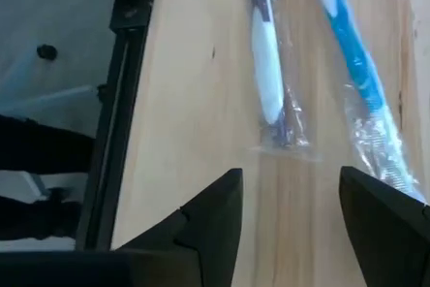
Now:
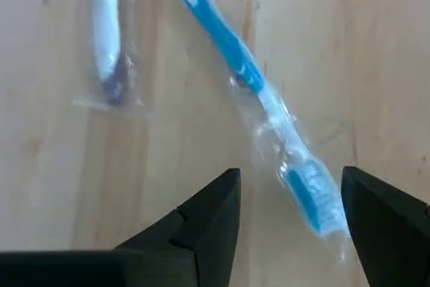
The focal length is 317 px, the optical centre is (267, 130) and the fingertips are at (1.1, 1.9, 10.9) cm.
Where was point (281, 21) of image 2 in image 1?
out of view
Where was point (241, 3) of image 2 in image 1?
[396, 35]
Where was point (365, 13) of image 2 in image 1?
out of view
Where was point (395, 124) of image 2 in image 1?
out of view
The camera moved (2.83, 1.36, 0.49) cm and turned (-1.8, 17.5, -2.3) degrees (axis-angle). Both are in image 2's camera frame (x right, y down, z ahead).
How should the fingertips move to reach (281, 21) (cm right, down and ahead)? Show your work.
In image 1: out of view, so can't triangulate
Depth ≈ 15.1 cm
Right of the camera = (x - centre x) * depth / focal length = (281 - 267) * 15.1 / 317 = 0.7 cm
Down from the camera = (y - centre y) * depth / focal length = (21 - 130) * 15.1 / 317 = -5.2 cm
From the fingertips = (right, down, depth) - fingertips = (0.7, -5.2, 15.1) - (1.1, 1.9, 10.9) = (-0.4, -7.1, 4.2) cm
Is that point where the fingertips would close? no
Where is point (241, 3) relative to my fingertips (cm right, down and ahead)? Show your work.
In image 1: (396, 35)
Lens distortion: small
Corrected for the turn = (396, 35) rotated by (1.8, -17.5, 2.3) degrees = (297, 34)
Disparity in x = 297 - 241 = 56 px
Pixels from centre = 297 - 267 = 30 px
Depth = (focal length * move right - pixels from centre * move ahead) / disparity = (317 * 2.83 - 30 * 0.49) / 56 = (897.11 - 14.7) / 56 = 882.41 / 56 = 15.8 cm
Right of the camera = (x - centre x) * depth / focal length = (241 - 267) * 15.8 / 317 = -1.3 cm
Down from the camera = (y - centre y) * depth / focal length = (3 - 130) * 15.8 / 317 = -6.3 cm
From the fingertips = (right, down, depth) - fingertips = (-1.3, -6.3, 15.8) - (1.1, 1.9, 10.9) = (-2.4, -8.2, 4.9) cm
Is that point where the fingertips would close? no
